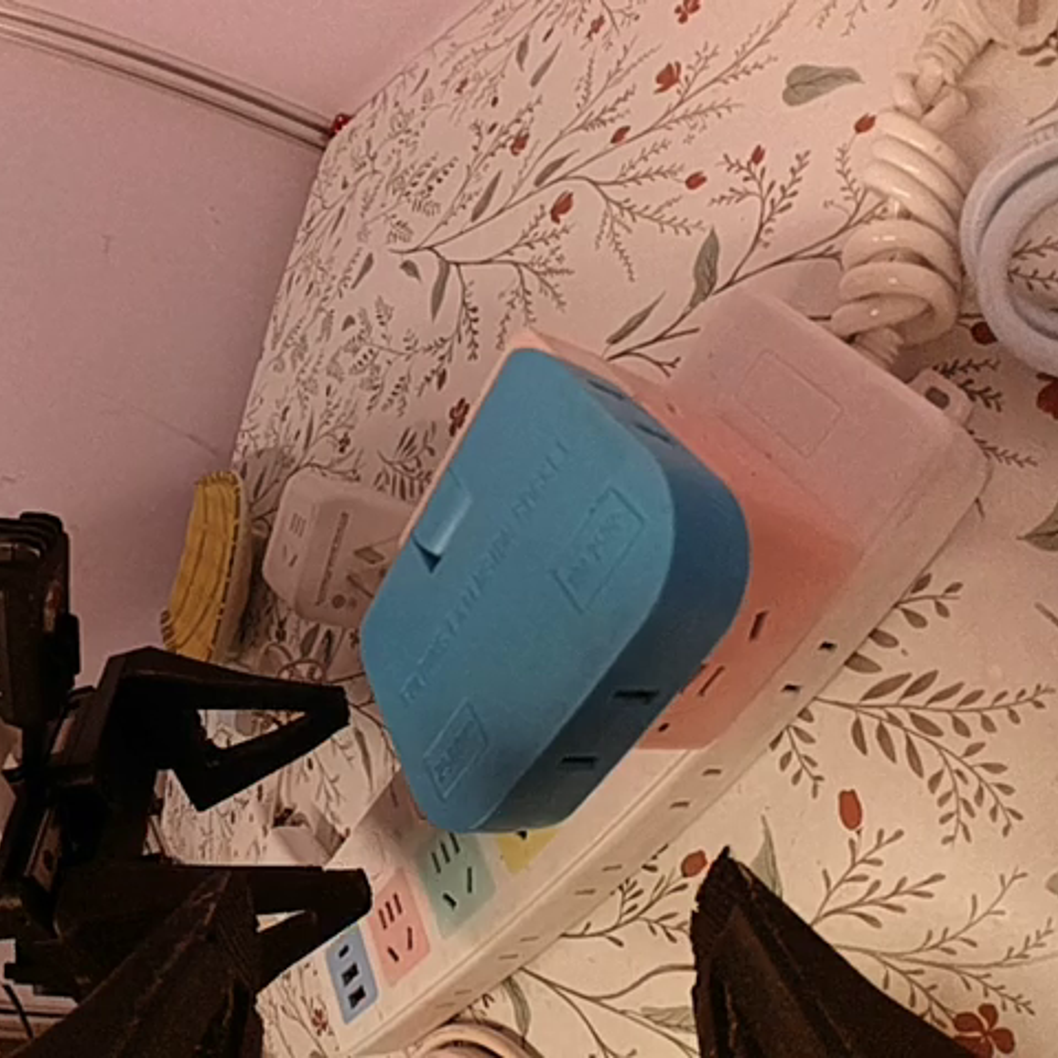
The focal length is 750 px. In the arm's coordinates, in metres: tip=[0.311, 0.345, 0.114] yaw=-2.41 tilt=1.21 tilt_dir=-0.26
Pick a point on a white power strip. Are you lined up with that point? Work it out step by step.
White power strip: pixel (470, 904)
Going straight down, the gripper lands at: (846, 860)
Gap right in the image ≈ -0.106 m
Gap up in the image ≈ -0.004 m
Image right, in the arm's axes = (cos(yaw), sin(yaw)) = (cos(-2.41), sin(-2.41)) = (-0.744, -0.668)
Image up, in the arm's axes = (-sin(yaw), cos(yaw)) = (0.668, -0.744)
Move = gap right · image right + gap up · image up = -0.106 · (-0.744, -0.668) + (-0.004) · (0.668, -0.744) = (0.076, 0.074) m
Target = tip + move = (0.311, 0.345) + (0.076, 0.074) = (0.387, 0.419) m
Length of the move = √(0.076² + 0.074²) = 0.106 m
Lined up (within 0.02 m)? 0.106 ≥ 0.02, so no
